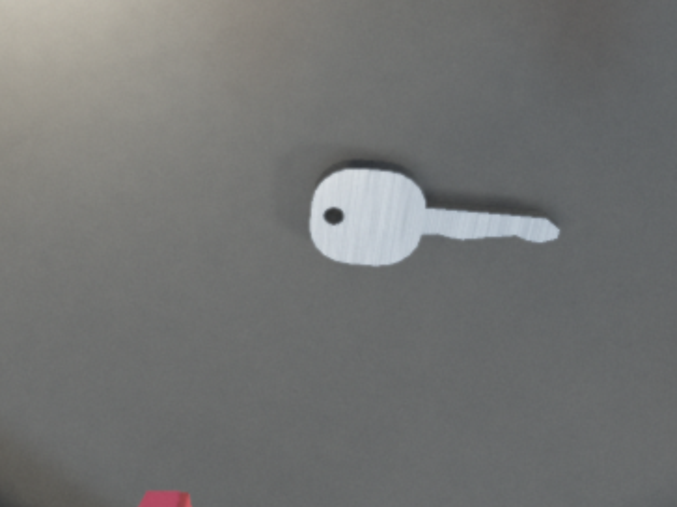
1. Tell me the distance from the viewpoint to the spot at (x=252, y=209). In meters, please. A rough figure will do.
0.18 meters
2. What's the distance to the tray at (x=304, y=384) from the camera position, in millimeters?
206 millimeters
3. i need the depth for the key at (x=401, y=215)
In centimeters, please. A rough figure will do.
18 centimeters
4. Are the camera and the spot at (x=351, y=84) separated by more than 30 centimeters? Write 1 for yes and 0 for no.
0
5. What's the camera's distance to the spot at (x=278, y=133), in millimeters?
171 millimeters
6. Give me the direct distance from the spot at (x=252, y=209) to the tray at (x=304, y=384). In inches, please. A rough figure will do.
2 inches
